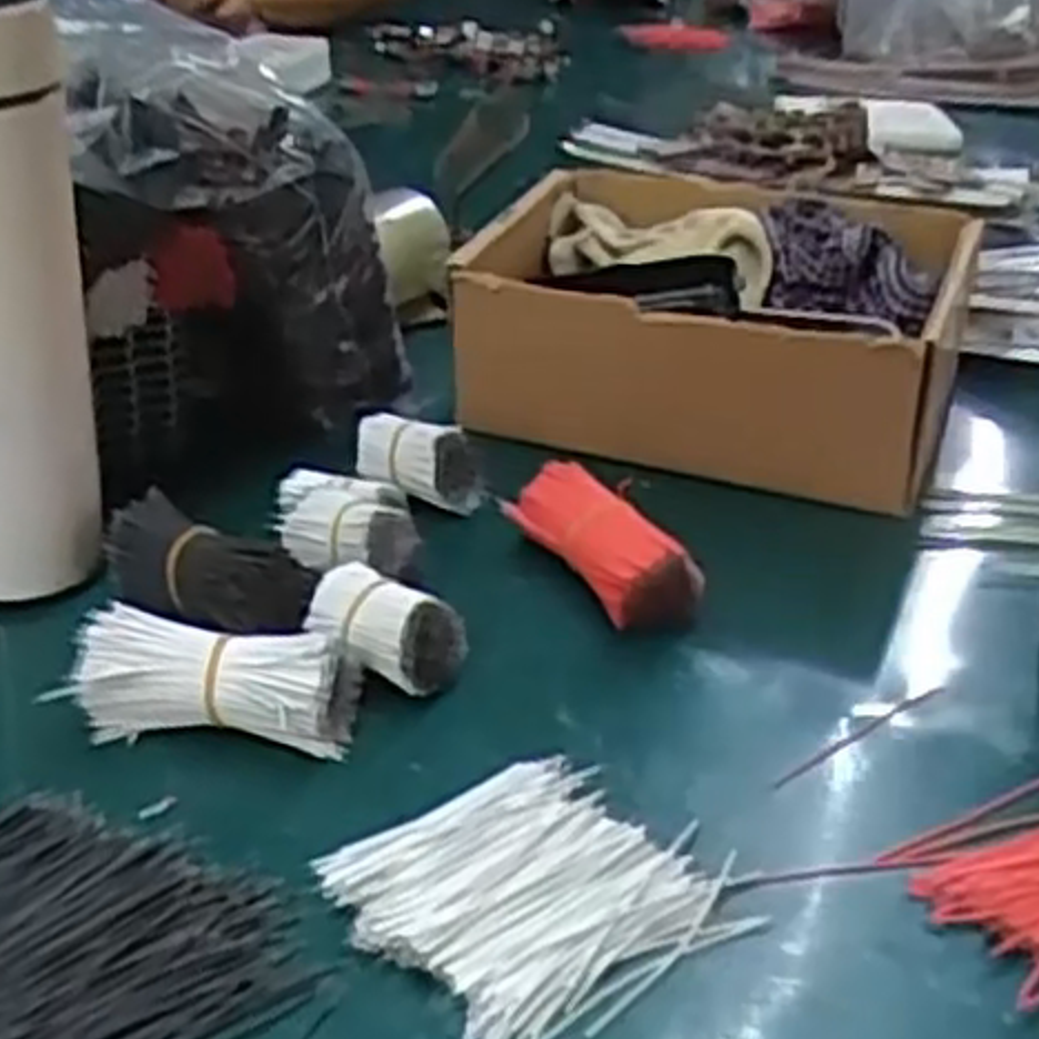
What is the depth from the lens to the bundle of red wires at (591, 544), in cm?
56.2
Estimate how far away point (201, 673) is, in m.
0.467
